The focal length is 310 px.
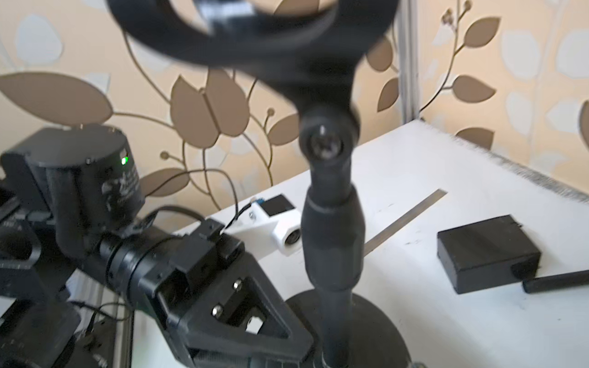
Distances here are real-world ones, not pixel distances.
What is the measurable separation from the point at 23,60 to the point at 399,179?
66.7 centimetres

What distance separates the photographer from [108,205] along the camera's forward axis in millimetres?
231

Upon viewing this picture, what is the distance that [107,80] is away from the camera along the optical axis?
57.6cm

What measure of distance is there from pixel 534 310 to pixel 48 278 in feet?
1.60

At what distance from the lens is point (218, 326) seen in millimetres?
199

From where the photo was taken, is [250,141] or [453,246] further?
[250,141]

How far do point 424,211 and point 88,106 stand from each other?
2.017ft

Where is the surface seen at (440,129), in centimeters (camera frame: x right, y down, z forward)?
(34.7, -11.8, 71.3)

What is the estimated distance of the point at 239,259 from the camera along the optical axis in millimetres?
234

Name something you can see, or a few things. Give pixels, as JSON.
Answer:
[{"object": "pole", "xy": [334, 321]}, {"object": "ring-shaped clip", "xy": [297, 69]}]

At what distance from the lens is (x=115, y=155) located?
0.23 meters

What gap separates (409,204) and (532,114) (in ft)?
0.80

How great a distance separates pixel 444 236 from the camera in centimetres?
40.5

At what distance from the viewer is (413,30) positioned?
69.1 centimetres

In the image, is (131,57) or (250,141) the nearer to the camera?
(131,57)

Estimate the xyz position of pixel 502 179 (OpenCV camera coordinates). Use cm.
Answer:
(37.9, -0.7, 53.4)

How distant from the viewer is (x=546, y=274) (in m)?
0.37

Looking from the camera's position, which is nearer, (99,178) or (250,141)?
(99,178)
